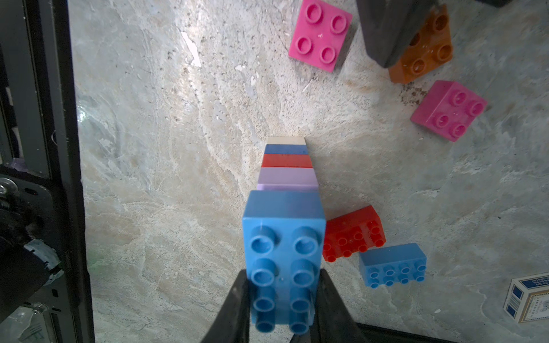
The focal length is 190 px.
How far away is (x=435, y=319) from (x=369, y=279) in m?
0.17

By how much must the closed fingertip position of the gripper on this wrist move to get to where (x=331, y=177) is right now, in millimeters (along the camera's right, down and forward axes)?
(49, -43, 89)

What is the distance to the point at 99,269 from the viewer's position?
0.836ft

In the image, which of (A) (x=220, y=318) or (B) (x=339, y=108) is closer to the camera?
(A) (x=220, y=318)

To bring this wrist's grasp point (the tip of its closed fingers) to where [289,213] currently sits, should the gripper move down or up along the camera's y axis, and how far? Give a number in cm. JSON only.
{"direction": "up", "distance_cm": 3.4}

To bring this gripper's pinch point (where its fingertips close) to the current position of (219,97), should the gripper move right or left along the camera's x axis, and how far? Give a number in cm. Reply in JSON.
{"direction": "left", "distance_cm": 4.9}

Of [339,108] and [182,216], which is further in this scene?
[182,216]

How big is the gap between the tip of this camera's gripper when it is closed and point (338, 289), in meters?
0.20

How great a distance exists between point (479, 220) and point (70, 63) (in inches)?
15.58

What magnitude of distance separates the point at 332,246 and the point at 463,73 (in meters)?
0.17

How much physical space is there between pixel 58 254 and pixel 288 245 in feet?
1.07

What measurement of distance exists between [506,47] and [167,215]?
0.32 m

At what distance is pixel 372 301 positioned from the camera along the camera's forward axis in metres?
0.26

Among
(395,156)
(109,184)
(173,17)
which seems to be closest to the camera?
(173,17)

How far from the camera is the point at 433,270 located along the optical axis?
0.23 m

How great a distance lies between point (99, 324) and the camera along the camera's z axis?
0.31 m

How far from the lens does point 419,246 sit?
0.22 m

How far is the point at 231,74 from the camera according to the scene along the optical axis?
149mm

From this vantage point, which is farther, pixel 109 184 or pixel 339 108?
pixel 109 184

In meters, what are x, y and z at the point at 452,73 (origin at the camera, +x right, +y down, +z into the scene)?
(0.129, -0.067, 0.145)

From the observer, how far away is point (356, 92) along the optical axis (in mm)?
152

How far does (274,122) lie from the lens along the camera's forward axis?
164mm

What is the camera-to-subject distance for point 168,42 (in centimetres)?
14.1

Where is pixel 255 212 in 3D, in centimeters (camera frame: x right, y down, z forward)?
(-1.0, 1.6, 7.8)

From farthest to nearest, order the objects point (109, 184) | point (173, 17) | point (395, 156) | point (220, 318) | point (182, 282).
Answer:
1. point (182, 282)
2. point (109, 184)
3. point (395, 156)
4. point (173, 17)
5. point (220, 318)

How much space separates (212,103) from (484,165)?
0.25 meters

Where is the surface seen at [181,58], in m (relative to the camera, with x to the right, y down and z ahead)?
(-0.075, -0.078, 0.145)
